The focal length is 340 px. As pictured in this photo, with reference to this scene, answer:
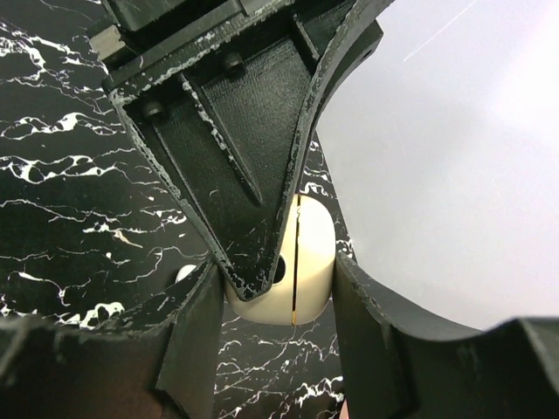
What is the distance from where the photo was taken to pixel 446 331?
0.064m

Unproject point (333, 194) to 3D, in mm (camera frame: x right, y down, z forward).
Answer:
(111, -42, 757)

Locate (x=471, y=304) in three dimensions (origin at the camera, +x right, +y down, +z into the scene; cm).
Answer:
(32.8, 15.9, 59.0)

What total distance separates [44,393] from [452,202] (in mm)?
658

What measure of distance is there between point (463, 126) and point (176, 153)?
0.606 m

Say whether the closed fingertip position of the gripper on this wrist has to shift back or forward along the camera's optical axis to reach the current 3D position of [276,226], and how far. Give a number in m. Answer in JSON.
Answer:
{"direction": "back", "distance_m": 0.030}

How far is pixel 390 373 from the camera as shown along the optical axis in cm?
6.3

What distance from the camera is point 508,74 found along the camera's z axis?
1.793 feet

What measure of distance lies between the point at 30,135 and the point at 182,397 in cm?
37.6

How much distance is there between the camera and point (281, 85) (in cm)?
11.1

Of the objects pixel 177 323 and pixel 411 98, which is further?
pixel 411 98

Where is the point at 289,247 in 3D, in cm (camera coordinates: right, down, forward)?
(0.2, 1.3, 12.6)

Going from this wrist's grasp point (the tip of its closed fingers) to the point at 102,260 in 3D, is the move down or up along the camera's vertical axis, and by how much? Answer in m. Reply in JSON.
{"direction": "down", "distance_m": 0.030}

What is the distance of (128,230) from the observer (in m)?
0.388

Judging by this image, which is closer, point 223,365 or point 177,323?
point 177,323

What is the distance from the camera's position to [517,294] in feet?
1.787

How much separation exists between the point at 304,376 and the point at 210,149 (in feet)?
1.568

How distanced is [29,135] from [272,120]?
347mm

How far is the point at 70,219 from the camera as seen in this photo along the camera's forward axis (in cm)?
34.6

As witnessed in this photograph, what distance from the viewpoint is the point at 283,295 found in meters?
0.128

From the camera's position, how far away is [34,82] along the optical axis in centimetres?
36.6

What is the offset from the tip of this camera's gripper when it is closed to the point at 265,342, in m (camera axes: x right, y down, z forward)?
(-0.022, 0.161, 0.328)

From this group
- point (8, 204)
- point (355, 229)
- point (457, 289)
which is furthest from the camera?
point (355, 229)

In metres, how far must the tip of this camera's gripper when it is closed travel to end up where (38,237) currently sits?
0.286

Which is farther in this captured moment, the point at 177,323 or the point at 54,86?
the point at 54,86

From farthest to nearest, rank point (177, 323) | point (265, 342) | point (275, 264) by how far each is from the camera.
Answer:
point (265, 342) > point (275, 264) > point (177, 323)
